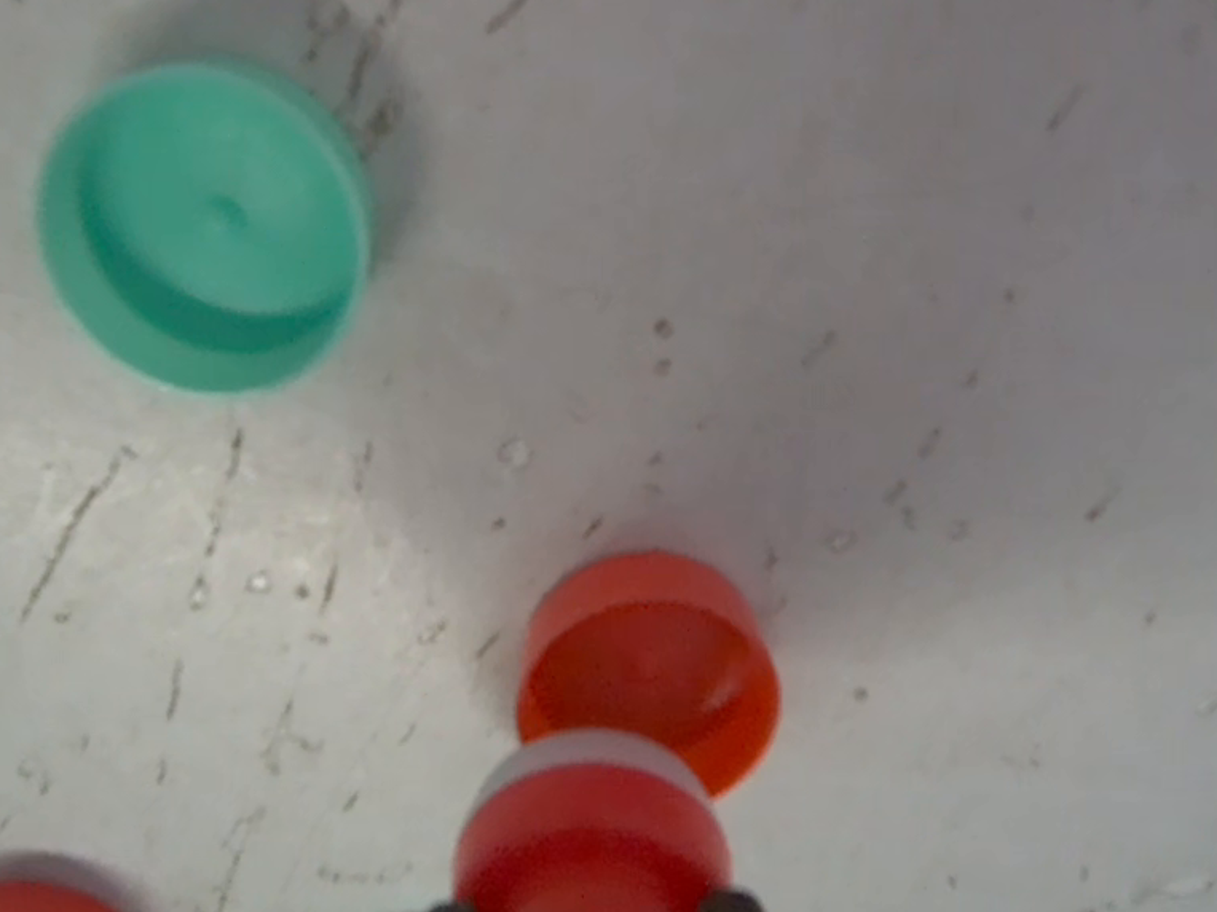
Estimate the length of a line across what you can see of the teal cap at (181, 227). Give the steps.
Physical span ~ 2.7 cm
Edge pixels: (37, 227), (370, 227)
Span in pixels = 370 - 37 = 333 px
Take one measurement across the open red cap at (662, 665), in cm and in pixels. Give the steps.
Physical span ~ 2.6 cm
Edge pixels: (530, 627), (780, 699)
Span in pixels = sqrt((780 - 530)**2 + (699 - 627)**2) = 260 px
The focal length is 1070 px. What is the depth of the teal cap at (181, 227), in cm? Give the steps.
Distance from the camera = focal length * physical span / span in pixels = 1070 * 2.7 / 333 = 8.7 cm
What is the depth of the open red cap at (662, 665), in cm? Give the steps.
Distance from the camera = focal length * physical span / span in pixels = 1070 * 2.6 / 260 = 10.7 cm
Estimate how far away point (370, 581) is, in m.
0.110
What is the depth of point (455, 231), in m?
0.096
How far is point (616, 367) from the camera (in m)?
0.102
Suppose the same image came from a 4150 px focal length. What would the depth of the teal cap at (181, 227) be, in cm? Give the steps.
Distance from the camera = focal length * physical span / span in pixels = 4150 * 2.7 / 333 = 33.6 cm
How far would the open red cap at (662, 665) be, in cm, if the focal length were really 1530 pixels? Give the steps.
Distance from the camera = focal length * physical span / span in pixels = 1530 * 2.6 / 260 = 15.3 cm
